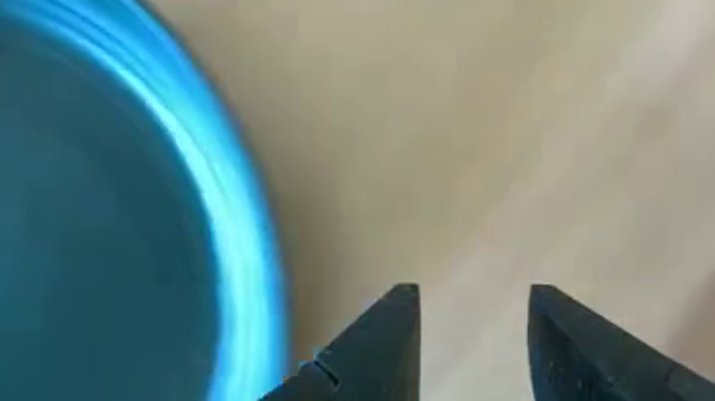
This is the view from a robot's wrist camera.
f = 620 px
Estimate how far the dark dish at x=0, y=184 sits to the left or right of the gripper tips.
Probably 22.0cm to the left.
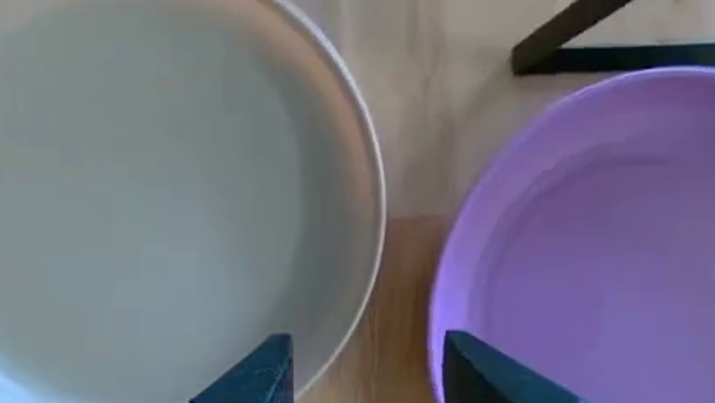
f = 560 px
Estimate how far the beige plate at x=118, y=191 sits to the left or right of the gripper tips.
Probably 9.0cm to the left.
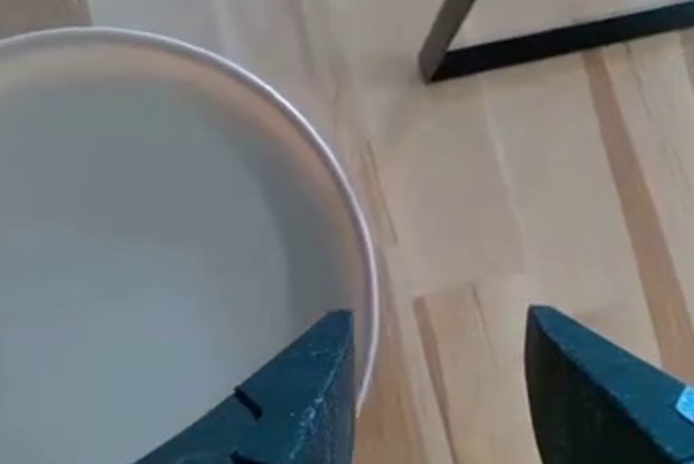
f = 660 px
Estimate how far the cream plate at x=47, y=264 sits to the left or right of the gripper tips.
Probably 12.8cm to the left.
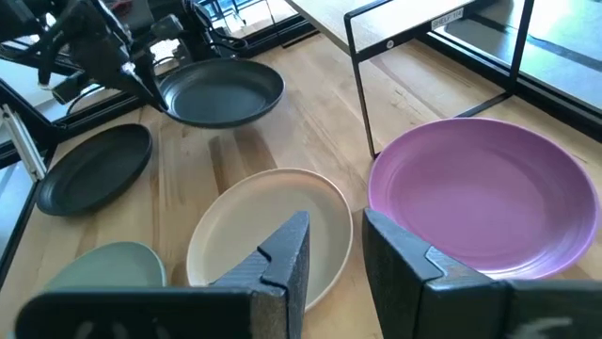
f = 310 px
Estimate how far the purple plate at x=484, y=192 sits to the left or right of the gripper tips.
Probably 17.2cm to the right.
